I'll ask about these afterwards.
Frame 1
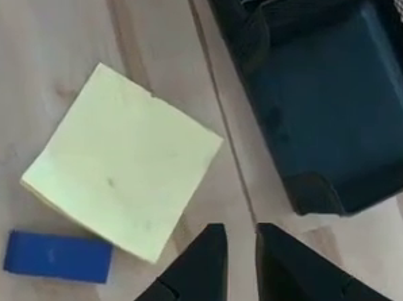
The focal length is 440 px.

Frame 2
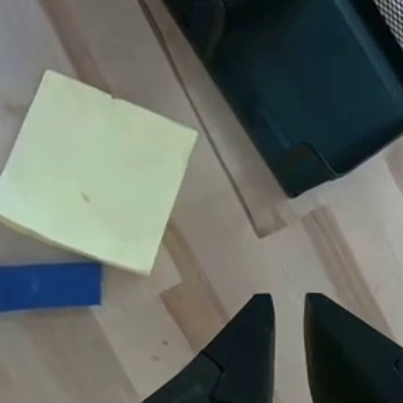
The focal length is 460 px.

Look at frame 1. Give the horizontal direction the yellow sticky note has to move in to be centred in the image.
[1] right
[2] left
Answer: 1
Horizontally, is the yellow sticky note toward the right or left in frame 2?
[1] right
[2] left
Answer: 2
